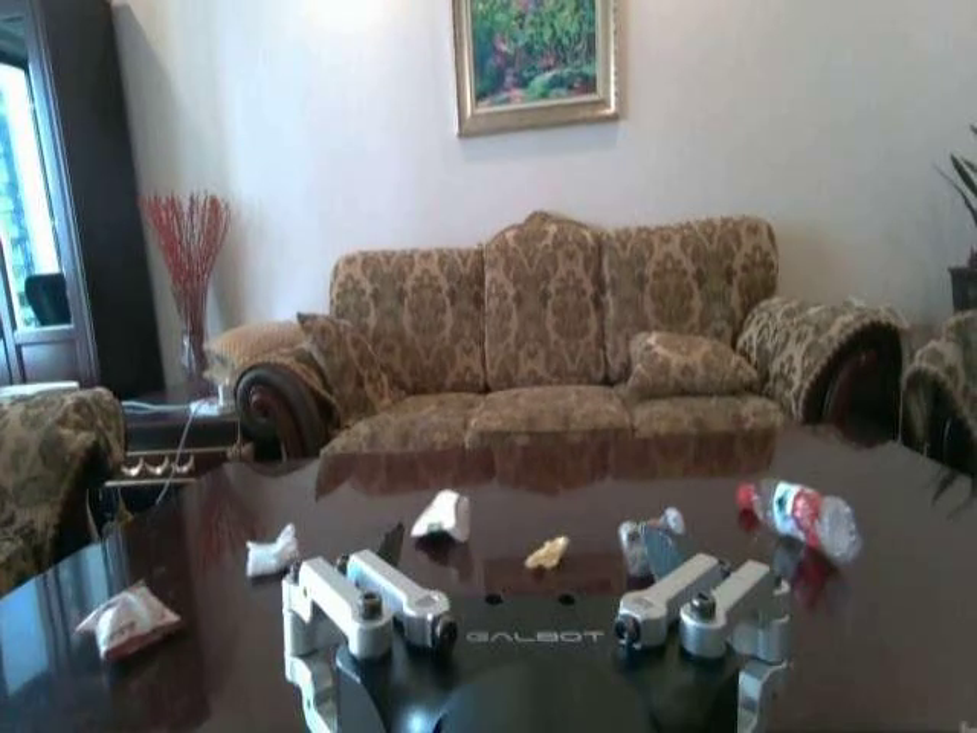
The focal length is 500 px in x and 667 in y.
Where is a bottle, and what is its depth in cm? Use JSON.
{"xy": [805, 515], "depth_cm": 74.1}
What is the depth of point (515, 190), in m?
2.54
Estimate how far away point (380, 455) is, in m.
1.33
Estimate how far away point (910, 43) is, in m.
2.27
